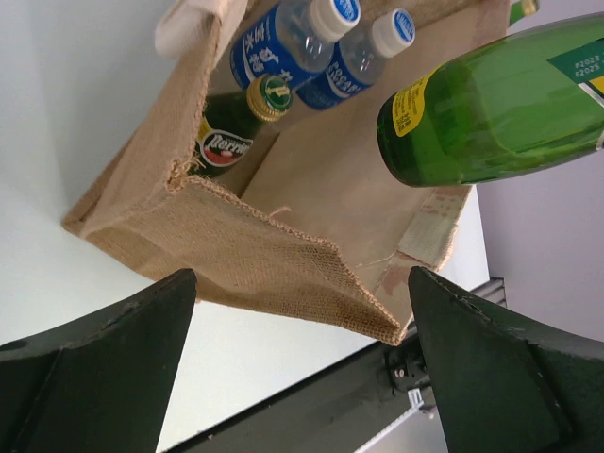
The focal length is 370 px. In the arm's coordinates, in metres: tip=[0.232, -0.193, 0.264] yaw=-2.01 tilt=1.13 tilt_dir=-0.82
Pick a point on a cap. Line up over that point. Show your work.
Cap: pixel (393, 30)
Where the gripper would land: (140, 272)
Gap right in the image ≈ 0.126 m
Gap up in the image ≈ 0.185 m
Image right, in the arm's axes = (cos(yaw), sin(yaw)) = (cos(-2.01), sin(-2.01)) = (-0.425, -0.905)
Image up, in the arm's axes = (-sin(yaw), cos(yaw)) = (0.905, -0.425)
Move = gap right · image right + gap up · image up = 0.126 · (-0.425, -0.905) + 0.185 · (0.905, -0.425) = (0.114, -0.193) m
New position = tip + move = (0.232, -0.193) + (0.114, -0.193) = (0.346, -0.386) m
Length of the move = √(0.114² + (-0.193)²) = 0.224 m
Lined up to begin with (within 0.02 m)? 0.224 ≥ 0.02, so no
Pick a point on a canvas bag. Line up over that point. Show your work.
Canvas bag: pixel (298, 274)
Where the gripper would land: (140, 272)
Gap right in the image ≈ 0.037 m
Gap up in the image ≈ -0.001 m
Image right, in the arm's axes = (cos(yaw), sin(yaw)) = (cos(-2.01), sin(-2.01)) = (-0.425, -0.905)
Image up, in the arm's axes = (-sin(yaw), cos(yaw)) = (0.905, -0.425)
Move = gap right · image right + gap up · image up = 0.037 · (-0.425, -0.905) + (-0.001) · (0.905, -0.425) = (-0.017, -0.033) m
New position = tip + move = (0.232, -0.193) + (-0.017, -0.033) = (0.215, -0.226) m
Length of the move = √((-0.017)² + (-0.033)²) = 0.037 m
Lined up to begin with (within 0.02 m)? 0.037 ≥ 0.02, so no
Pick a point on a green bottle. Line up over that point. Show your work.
Green bottle: pixel (514, 108)
Where the gripper would land: (140, 272)
Gap right in the image ≈ 0.071 m
Gap up in the image ≈ 0.069 m
Image right, in the arm's axes = (cos(yaw), sin(yaw)) = (cos(-2.01), sin(-2.01)) = (-0.425, -0.905)
Image up, in the arm's axes = (-sin(yaw), cos(yaw)) = (0.905, -0.425)
Move = gap right · image right + gap up · image up = 0.071 · (-0.425, -0.905) + 0.069 · (0.905, -0.425) = (0.032, -0.094) m
New position = tip + move = (0.232, -0.193) + (0.032, -0.094) = (0.264, -0.287) m
Length of the move = √(0.032² + (-0.094)²) = 0.099 m
Lined up to begin with (within 0.02 m)? 0.099 ≥ 0.02, so no
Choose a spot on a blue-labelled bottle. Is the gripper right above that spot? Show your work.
Blue-labelled bottle: pixel (361, 52)
Where the gripper would land: (140, 272)
Gap right in the image ≈ 0.124 m
Gap up in the image ≈ 0.182 m
Image right, in the arm's axes = (cos(yaw), sin(yaw)) = (cos(-2.01), sin(-2.01)) = (-0.425, -0.905)
Image up, in the arm's axes = (-sin(yaw), cos(yaw)) = (0.905, -0.425)
Move = gap right · image right + gap up · image up = 0.124 · (-0.425, -0.905) + 0.182 · (0.905, -0.425) = (0.112, -0.190) m
New position = tip + move = (0.232, -0.193) + (0.112, -0.190) = (0.344, -0.383) m
Length of the move = √(0.112² + (-0.190)²) = 0.221 m
Lined up (within 0.02 m)? 0.221 ≥ 0.02, so no
